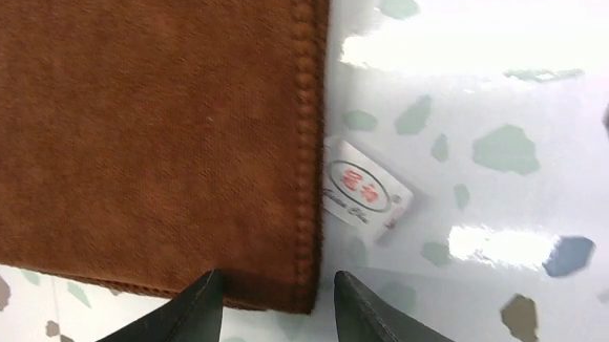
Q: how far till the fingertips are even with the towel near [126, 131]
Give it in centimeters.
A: Approx. 4.4 cm.
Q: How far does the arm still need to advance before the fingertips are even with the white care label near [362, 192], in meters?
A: Around 0.021 m to go.
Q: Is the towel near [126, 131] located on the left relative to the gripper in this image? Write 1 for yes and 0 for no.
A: 1
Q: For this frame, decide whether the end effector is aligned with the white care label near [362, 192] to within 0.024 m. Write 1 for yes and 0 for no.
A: 0
